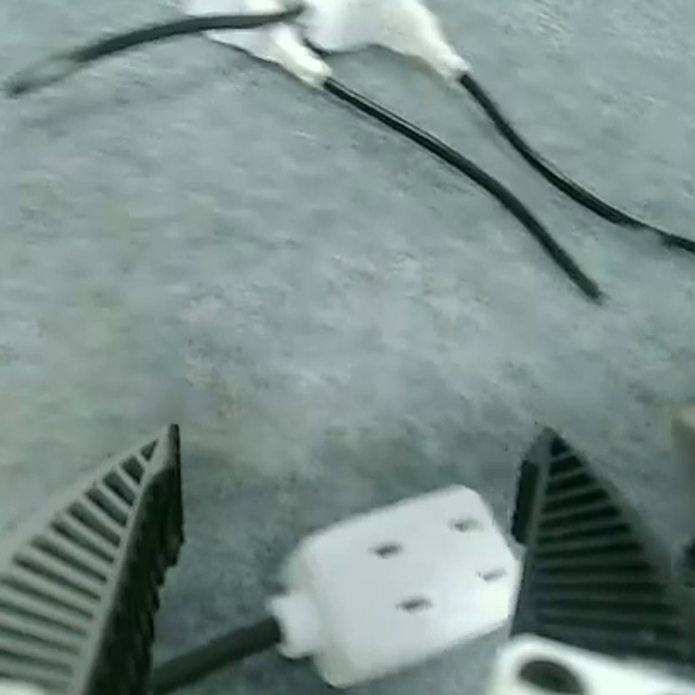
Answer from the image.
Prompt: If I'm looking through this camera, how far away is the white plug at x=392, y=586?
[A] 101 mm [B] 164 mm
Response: [B]

